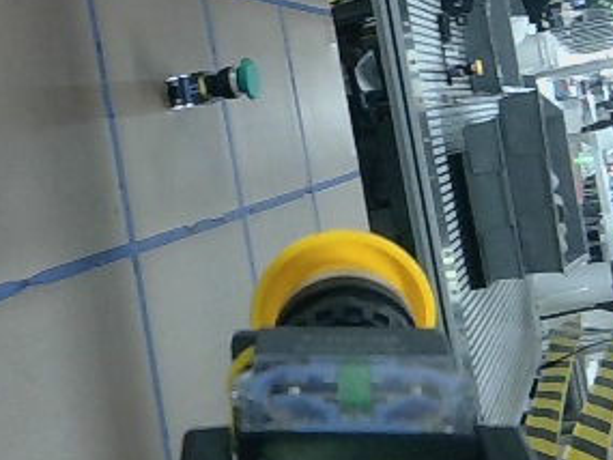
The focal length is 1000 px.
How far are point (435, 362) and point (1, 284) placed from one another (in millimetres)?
523

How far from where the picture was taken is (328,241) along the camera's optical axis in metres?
0.200

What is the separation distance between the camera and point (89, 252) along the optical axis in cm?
73.2

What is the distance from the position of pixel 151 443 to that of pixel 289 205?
435 millimetres

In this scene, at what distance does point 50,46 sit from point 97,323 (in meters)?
0.205

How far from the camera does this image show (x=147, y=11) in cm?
87.5

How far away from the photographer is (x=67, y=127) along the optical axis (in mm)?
724

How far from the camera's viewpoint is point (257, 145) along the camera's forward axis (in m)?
1.088

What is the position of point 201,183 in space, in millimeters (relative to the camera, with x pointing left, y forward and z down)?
(99, 937, -44)

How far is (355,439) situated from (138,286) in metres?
0.674

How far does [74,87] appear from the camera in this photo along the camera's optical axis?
0.741m

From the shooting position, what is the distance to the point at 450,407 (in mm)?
141

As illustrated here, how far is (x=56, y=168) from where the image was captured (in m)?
0.705

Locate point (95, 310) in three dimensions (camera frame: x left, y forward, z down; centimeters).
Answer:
(15.3, 72.9, 5.8)

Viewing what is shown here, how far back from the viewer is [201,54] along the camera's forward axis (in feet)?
3.208

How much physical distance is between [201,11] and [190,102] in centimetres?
14.6

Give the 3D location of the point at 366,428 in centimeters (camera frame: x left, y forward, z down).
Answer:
(-0.8, 13.9, 2.7)

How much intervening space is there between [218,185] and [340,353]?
0.832 meters
